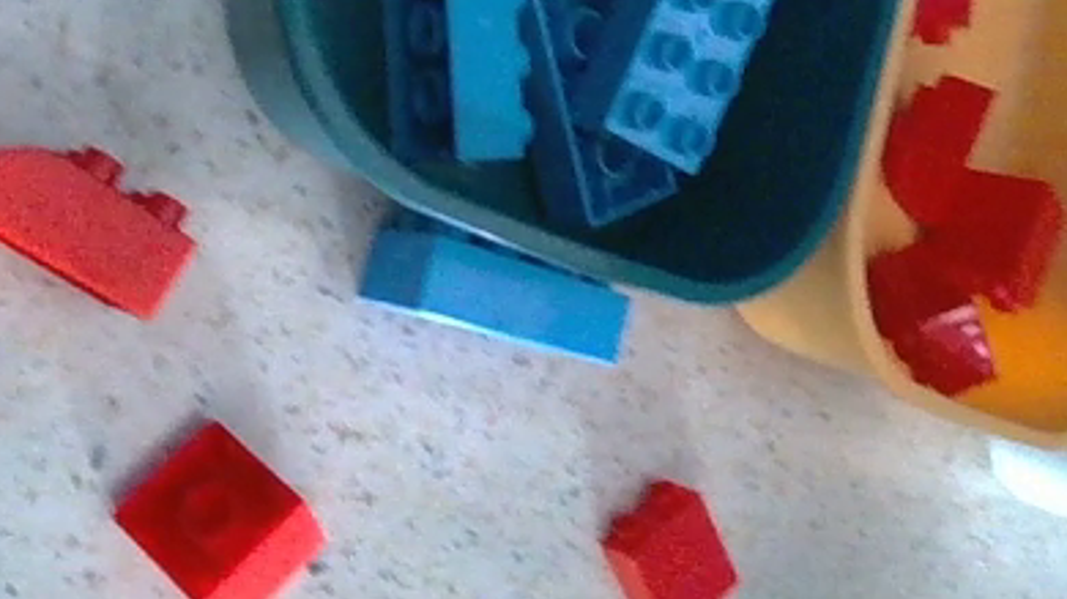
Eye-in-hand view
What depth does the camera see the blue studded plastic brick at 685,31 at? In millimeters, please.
About 262mm from the camera.
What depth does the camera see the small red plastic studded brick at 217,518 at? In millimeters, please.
About 238mm from the camera.
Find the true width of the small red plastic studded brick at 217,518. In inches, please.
About 1.6in across.
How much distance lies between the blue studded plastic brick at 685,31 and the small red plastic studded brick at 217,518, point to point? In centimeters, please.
Roughly 16.0cm in a straight line.
